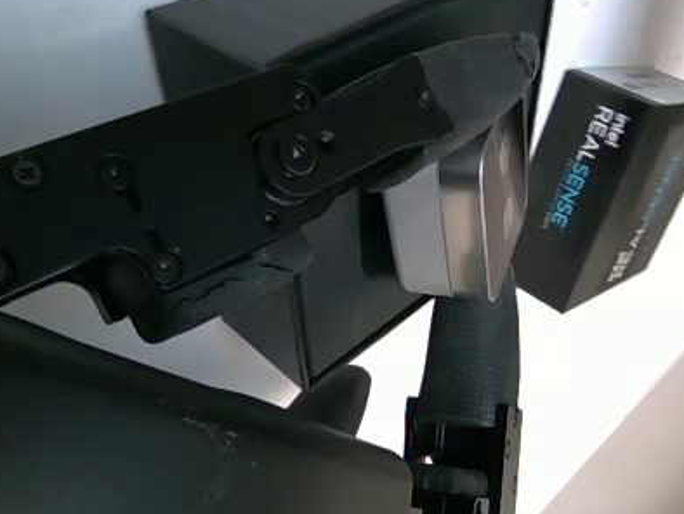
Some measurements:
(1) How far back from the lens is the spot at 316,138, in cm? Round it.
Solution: 9 cm
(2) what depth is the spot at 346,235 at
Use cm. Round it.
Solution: 15 cm
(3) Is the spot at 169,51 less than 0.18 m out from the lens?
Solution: Yes
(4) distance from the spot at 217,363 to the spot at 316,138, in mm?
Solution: 128 mm
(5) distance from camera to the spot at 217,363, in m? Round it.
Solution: 0.21 m
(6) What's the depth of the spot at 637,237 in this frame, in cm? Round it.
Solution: 30 cm
